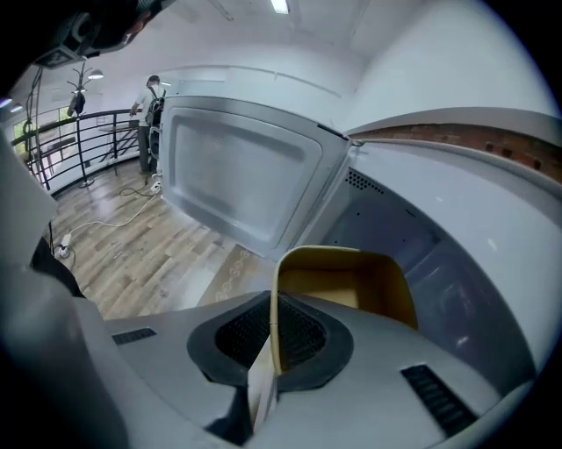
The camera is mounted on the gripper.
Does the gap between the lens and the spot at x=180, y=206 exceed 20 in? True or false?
False
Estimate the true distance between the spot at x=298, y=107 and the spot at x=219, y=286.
110.4 in
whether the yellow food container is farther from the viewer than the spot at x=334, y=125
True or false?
False
